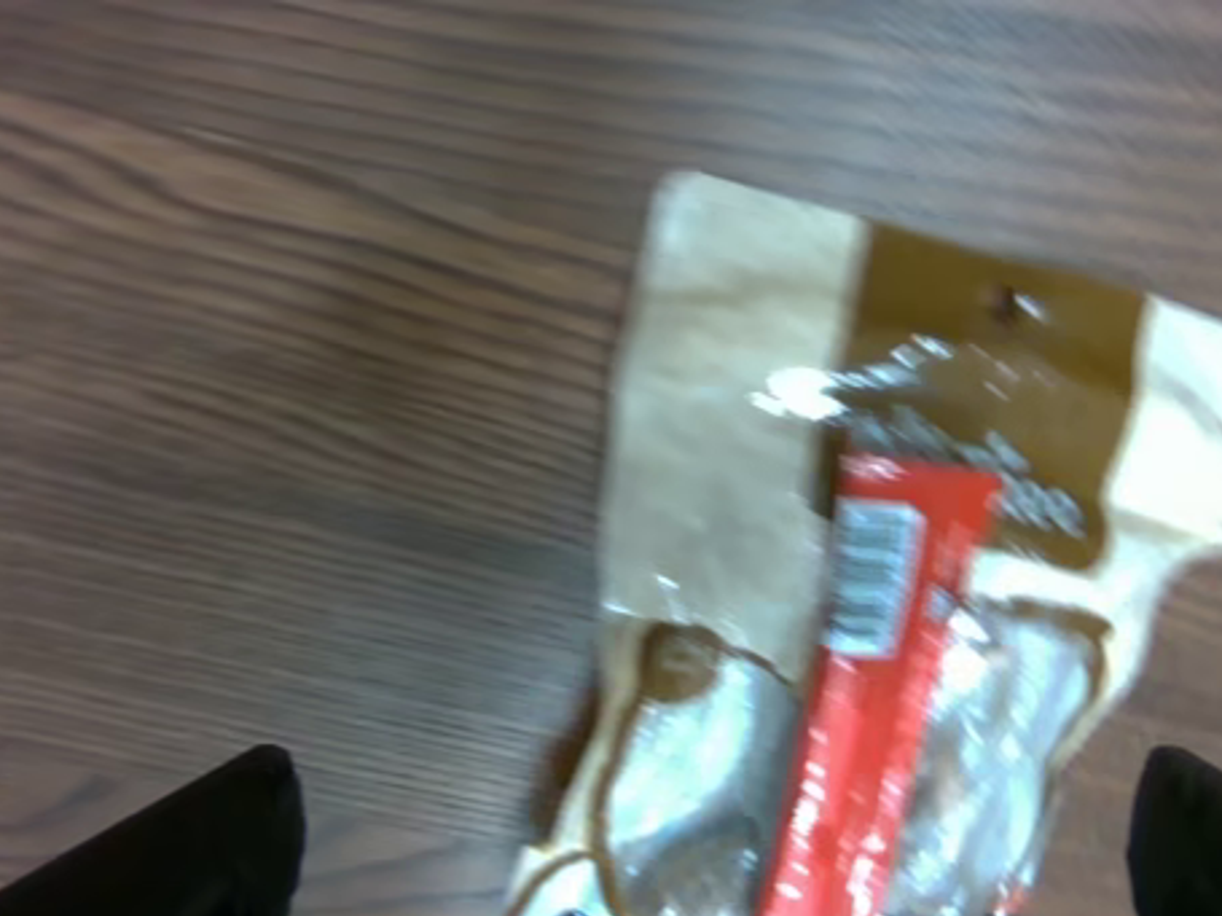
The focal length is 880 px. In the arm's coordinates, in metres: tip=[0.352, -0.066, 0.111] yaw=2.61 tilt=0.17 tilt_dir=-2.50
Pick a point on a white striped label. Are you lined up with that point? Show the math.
White striped label: at (876, 570)
Going straight down, the gripper lands at: (669, 501)
Gap right in the image ≈ 0.042 m
Gap up in the image ≈ -0.008 m
Image right, in the arm's axes = (cos(yaw), sin(yaw)) = (cos(2.61), sin(2.61)) = (-0.862, 0.507)
Image up, in the arm's axes = (-sin(yaw), cos(yaw)) = (-0.507, -0.862)
Move = gap right × image right + gap up × image up = 0.042 × (-0.862, 0.507) + (-0.008) × (-0.507, -0.862) = (-0.032, 0.028) m
Target = tip + move = (0.352, -0.066) + (-0.032, 0.028) = (0.320, -0.038) m
Length of the move = √((-0.032)² + 0.028²) = 0.043 m
Lined up (within 0.02 m)? 0.043 ≥ 0.02, so no
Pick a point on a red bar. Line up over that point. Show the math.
Red bar: at (876, 675)
Going straight down, the gripper lands at: (669, 501)
Gap right in the image ≈ 0.043 m
Gap up in the image ≈ -0.032 m
Image right, in the arm's axes = (cos(yaw), sin(yaw)) = (cos(2.61), sin(2.61)) = (-0.862, 0.507)
Image up, in the arm's axes = (-sin(yaw), cos(yaw)) = (-0.507, -0.862)
Move = gap right × image right + gap up × image up = 0.043 × (-0.862, 0.507) + (-0.032) × (-0.507, -0.862) = (-0.021, 0.049) m
Target = tip + move = (0.352, -0.066) + (-0.021, 0.049) = (0.331, -0.017) m
Length of the move = √((-0.021)² + 0.049²) = 0.053 m
Lined up to begin with (within 0.02 m)? 0.053 ≥ 0.02, so no
